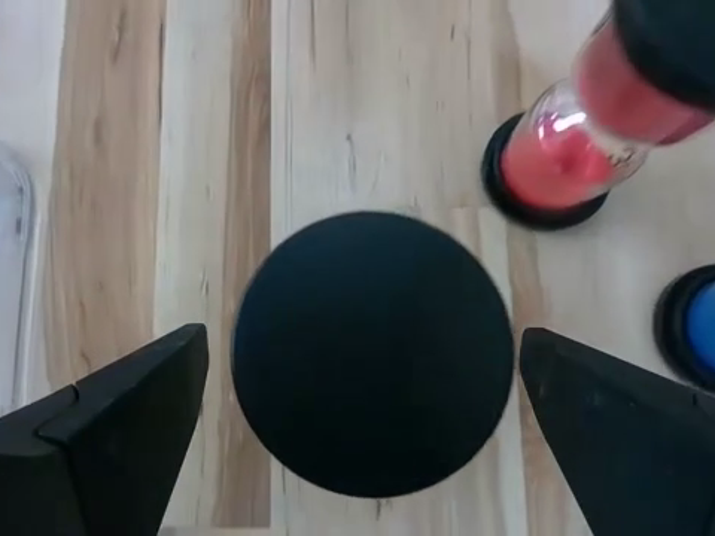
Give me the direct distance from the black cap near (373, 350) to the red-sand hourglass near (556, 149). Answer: 102 mm
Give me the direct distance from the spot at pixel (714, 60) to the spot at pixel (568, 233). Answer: 100 mm
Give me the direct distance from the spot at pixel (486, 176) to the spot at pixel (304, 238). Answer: 123 mm
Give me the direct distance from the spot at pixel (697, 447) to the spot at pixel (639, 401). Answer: 10 mm
